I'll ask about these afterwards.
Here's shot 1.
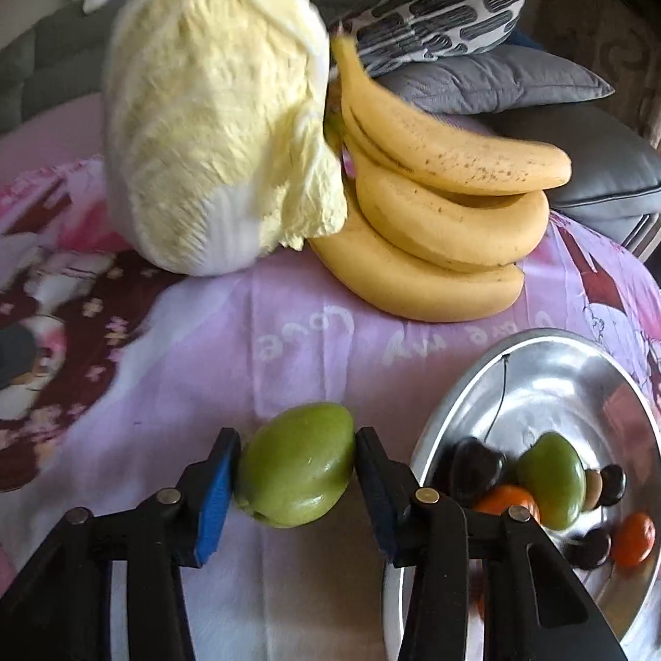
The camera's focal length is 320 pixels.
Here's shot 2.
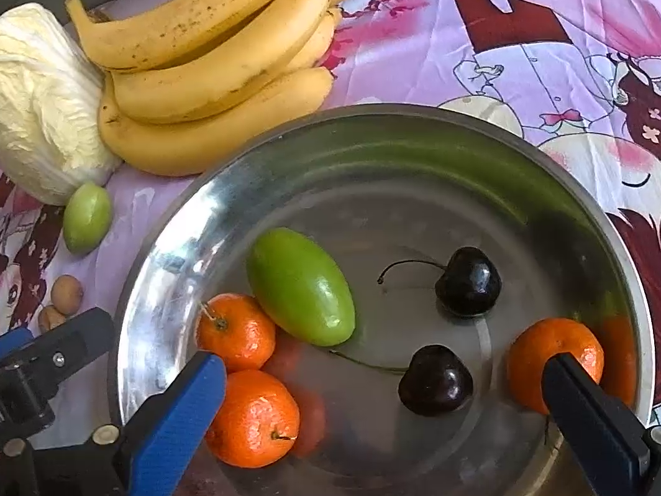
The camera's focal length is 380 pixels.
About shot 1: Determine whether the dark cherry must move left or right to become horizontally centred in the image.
Left.
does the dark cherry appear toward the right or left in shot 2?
Right.
